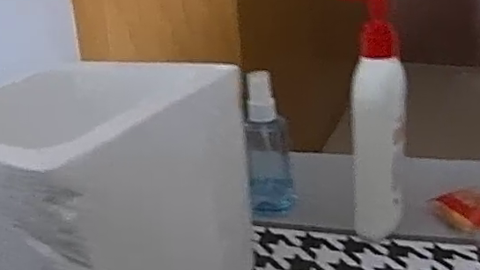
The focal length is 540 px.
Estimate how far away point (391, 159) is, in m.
0.41
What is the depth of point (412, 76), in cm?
354.6
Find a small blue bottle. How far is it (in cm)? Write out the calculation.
Position in the image: (267, 137)
Edges: (260, 72), (275, 214)
Apparent span = sqrt((275 - 260)^2 + (214 - 72)^2) = 143 px
Physical span ≈ 13.1 cm
Distance = focal length * physical span / apparent span = 540 * 13.1 / 143 = 49.5 cm
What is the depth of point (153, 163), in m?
0.27
